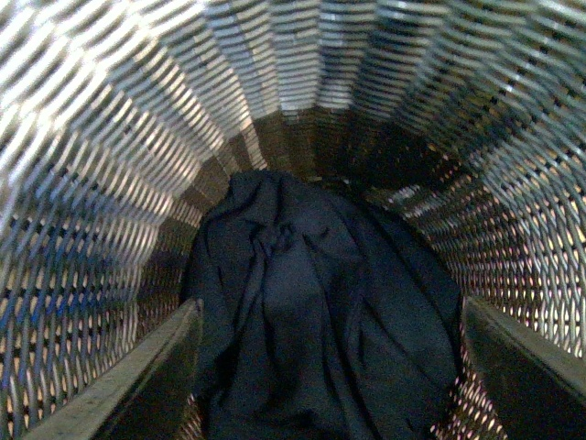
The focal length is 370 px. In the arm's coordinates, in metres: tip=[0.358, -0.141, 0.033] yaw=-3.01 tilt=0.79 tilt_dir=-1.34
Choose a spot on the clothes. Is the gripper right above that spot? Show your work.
Clothes: pixel (320, 321)
Where the gripper would land: (325, 317)
Offset right in the image ≈ -0.003 m
Offset up in the image ≈ -0.003 m
Image right, in the arm's axes = (cos(yaw), sin(yaw)) = (cos(-3.01), sin(-3.01)) = (-0.991, -0.131)
Image up, in the arm's axes = (-sin(yaw), cos(yaw)) = (0.131, -0.991)
Move = offset right * image right + offset up * image up = -0.003 * (-0.991, -0.131) + (-0.003) * (0.131, -0.991) = (0.003, 0.003) m
Target = tip + move = (0.358, -0.141) + (0.003, 0.003) = (0.361, -0.138) m
Distance to move = sqrt(0.003^2 + 0.003^2) = 0.004 m
Lined up (within 0.02 m)? 0.004 < 0.02, so yes
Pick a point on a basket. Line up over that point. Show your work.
Basket: pixel (111, 137)
Where the gripper would land: (325, 317)
Offset right in the image ≈ -0.129 m
Offset up in the image ≈ 0.102 m
Image right, in the arm's axes = (cos(yaw), sin(yaw)) = (cos(-3.01), sin(-3.01)) = (-0.991, -0.131)
Image up, in the arm's axes = (-sin(yaw), cos(yaw)) = (0.131, -0.991)
Move = offset right * image right + offset up * image up = -0.129 * (-0.991, -0.131) + 0.102 * (0.131, -0.991) = (0.141, -0.084) m
Target = tip + move = (0.358, -0.141) + (0.141, -0.084) = (0.499, -0.225) m
Distance to move = sqrt(0.141^2 + (-0.084)^2) = 0.164 m
Lined up already (within 0.02 m)? 0.164 >= 0.02, so no
